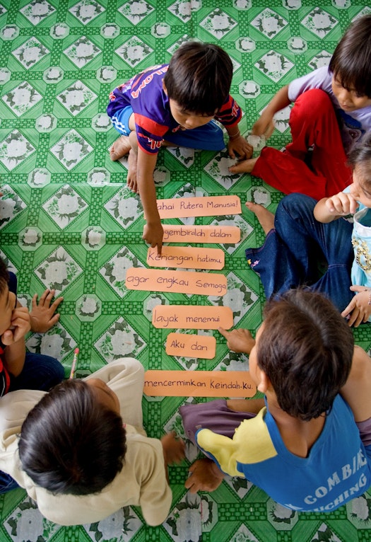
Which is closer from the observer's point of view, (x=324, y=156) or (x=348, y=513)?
(x=348, y=513)

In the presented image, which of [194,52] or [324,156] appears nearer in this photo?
[194,52]

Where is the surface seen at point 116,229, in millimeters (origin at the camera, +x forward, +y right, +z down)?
(1284, -201, -120)

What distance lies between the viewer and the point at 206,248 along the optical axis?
125 cm

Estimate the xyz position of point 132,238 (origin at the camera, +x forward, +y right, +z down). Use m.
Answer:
(1.27, -0.15, -0.09)

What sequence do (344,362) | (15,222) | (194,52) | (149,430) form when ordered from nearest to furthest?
(344,362)
(194,52)
(149,430)
(15,222)

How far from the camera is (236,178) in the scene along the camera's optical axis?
52.4 inches

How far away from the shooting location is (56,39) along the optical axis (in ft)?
4.95

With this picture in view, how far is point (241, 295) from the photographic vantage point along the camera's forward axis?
122 centimetres

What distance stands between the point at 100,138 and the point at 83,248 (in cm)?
37

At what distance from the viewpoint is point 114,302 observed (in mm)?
1209

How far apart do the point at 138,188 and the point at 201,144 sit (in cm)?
28

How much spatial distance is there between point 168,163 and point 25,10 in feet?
2.62

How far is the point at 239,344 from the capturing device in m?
1.14

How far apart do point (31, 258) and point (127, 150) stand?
424 millimetres

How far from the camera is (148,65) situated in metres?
1.46

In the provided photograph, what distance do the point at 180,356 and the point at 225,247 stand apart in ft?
1.10

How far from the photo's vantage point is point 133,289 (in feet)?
4.00

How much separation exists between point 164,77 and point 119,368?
2.24 feet

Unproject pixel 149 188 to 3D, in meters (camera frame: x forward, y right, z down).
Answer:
(1.14, -0.09, -0.21)

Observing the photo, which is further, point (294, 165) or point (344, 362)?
point (294, 165)

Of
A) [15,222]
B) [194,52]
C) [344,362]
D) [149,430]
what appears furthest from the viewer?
[15,222]

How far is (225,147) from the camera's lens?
4.41 feet
